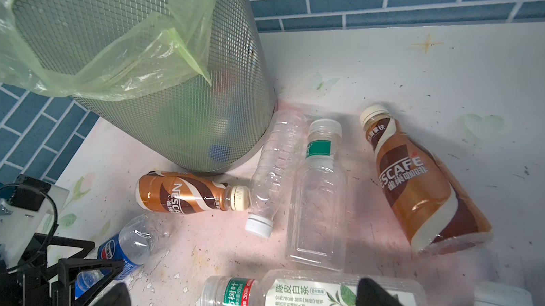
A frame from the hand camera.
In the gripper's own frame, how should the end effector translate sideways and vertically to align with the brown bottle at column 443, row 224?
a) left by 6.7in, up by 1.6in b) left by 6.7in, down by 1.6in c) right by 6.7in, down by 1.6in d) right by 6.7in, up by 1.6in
c) right by 6.7in, down by 1.6in
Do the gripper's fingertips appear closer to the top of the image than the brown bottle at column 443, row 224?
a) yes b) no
b) no
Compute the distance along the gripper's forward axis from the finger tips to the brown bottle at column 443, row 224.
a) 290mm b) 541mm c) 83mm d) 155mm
c) 83mm
